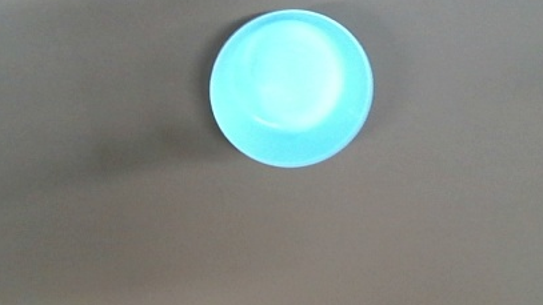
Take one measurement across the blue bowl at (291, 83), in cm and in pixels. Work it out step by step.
Real size ≈ 12.3 cm
Edges: (225, 132), (358, 43)
Apparent size = √((358 - 225)² + (132 - 43)²) = 160 px
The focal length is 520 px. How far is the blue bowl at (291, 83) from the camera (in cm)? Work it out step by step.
Depth = focal length × real size / apparent size = 520 × 12.3 / 160 = 40.0 cm
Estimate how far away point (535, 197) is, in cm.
45.9
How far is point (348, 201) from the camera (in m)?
0.460
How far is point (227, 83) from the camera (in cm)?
40.6
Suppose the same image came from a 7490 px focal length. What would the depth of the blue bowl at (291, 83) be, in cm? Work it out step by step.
Depth = focal length × real size / apparent size = 7490 × 12.3 / 160 = 575.8 cm
